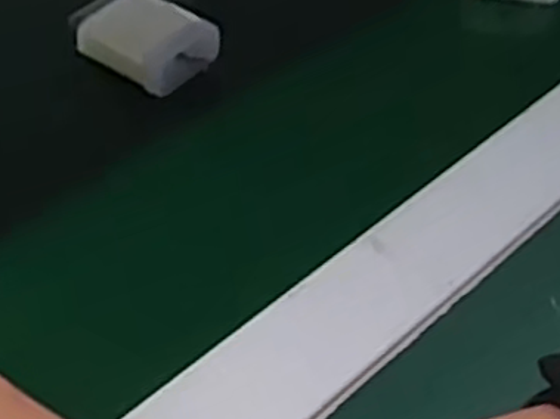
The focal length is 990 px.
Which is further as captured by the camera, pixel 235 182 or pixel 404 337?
pixel 235 182

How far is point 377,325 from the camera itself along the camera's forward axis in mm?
348

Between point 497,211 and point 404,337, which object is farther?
point 497,211

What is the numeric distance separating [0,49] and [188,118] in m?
0.286

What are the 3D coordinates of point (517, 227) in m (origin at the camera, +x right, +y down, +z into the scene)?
(0.087, 0.007, 0.366)

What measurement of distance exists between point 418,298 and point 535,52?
16.2 cm

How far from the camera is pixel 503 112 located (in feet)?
1.351

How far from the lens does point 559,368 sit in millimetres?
260

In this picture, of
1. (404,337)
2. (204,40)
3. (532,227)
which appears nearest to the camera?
(404,337)

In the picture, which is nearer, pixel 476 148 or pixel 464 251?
pixel 464 251

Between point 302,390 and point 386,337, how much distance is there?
0.050 m

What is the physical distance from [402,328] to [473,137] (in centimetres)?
10.0

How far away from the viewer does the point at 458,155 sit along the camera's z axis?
1.286ft

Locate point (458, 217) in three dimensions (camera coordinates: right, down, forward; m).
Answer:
(0.066, 0.003, 0.368)

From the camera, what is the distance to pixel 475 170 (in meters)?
0.386

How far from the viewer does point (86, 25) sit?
41.2 centimetres

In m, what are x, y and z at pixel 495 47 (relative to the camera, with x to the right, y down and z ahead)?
(0.096, -0.072, 0.445)

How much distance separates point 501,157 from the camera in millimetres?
393

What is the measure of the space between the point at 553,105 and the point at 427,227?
0.102m

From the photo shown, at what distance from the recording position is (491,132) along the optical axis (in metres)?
0.403

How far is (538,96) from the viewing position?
427 millimetres

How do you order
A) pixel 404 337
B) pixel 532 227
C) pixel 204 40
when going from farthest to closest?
pixel 204 40
pixel 532 227
pixel 404 337
